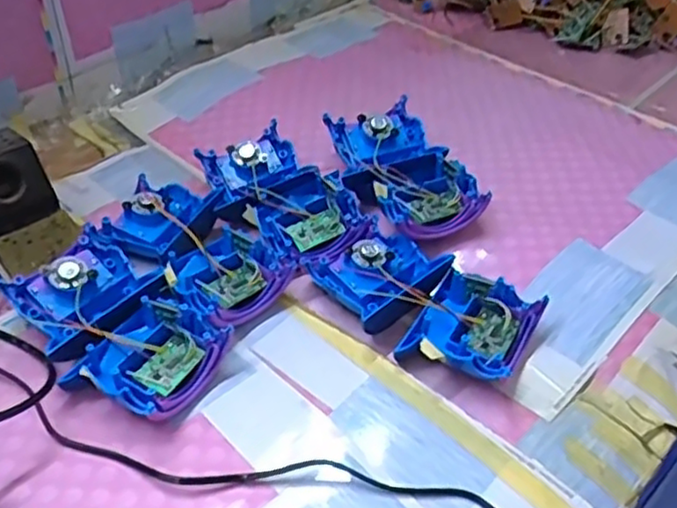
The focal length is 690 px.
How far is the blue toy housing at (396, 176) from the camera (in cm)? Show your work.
Endpoints: (325, 113), (435, 239)
Actual span ≈ 14.5 cm
Span in pixels = √((435 - 325)² + (239 - 113)²) = 167 px
Distance from the camera = focal length × actual span / span in pixels = 690 × 14.5 / 167 = 59.9 cm
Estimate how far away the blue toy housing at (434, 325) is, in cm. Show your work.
Endpoints: (306, 263), (518, 359)
Actual span ≈ 17.4 cm
Span in pixels = √((518 - 306)² + (359 - 263)²) = 233 px
Distance from the camera = focal length × actual span / span in pixels = 690 × 17.4 / 233 = 51.5 cm
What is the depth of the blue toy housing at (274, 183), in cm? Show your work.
Endpoints: (210, 151), (331, 261)
Actual span ≈ 14.2 cm
Span in pixels = √((331 - 210)² + (261 - 151)²) = 164 px
Distance from the camera = focal length × actual span / span in pixels = 690 × 14.2 / 164 = 59.7 cm
